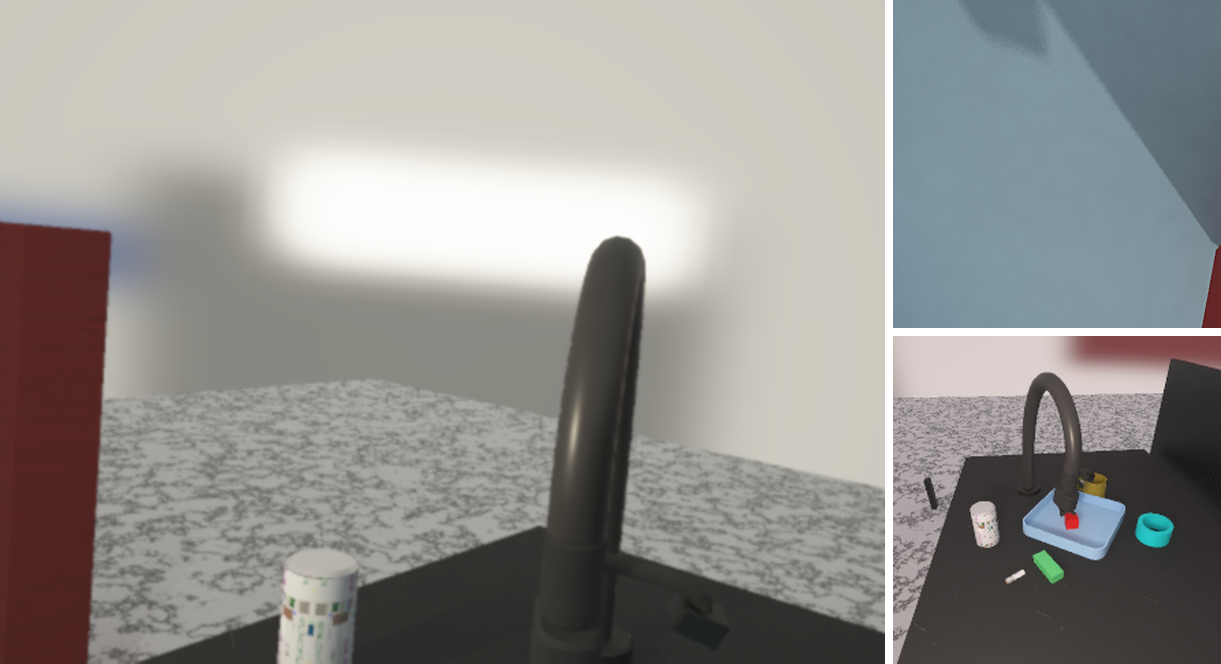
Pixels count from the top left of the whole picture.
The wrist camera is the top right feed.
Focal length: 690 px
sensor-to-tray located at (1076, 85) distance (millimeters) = 142
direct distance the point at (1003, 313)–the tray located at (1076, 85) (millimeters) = 63
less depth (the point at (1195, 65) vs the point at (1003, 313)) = point at (1195, 65)
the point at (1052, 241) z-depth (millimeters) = 160
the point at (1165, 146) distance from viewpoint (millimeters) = 142
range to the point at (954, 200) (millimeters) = 164
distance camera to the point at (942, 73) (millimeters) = 151
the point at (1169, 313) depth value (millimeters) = 158
